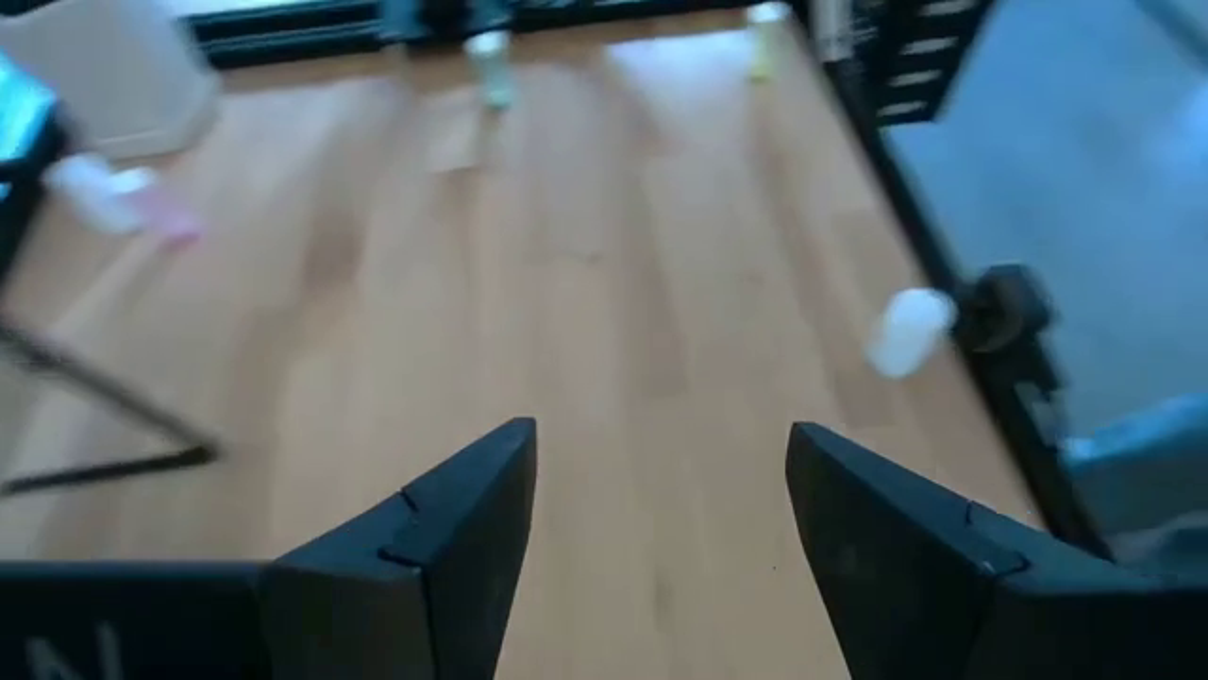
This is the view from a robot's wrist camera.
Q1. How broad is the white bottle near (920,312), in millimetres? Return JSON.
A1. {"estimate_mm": 38}

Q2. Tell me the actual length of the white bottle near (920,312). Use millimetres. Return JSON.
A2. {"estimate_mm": 66}

